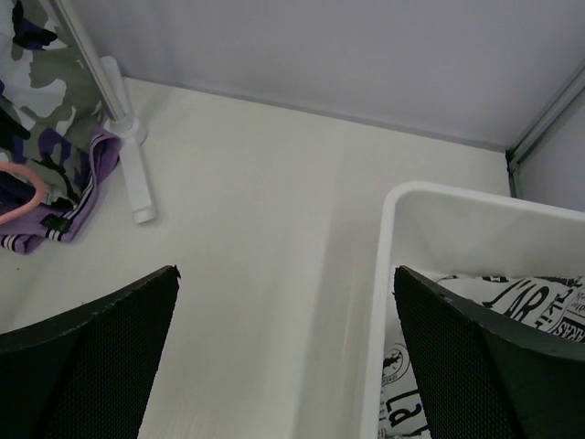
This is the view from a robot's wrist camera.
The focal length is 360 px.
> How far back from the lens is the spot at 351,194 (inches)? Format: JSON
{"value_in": 21.8}
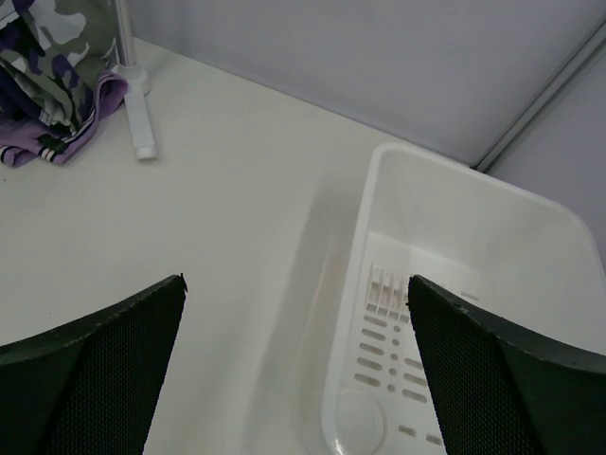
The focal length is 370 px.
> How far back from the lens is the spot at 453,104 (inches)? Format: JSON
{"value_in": 26.9}
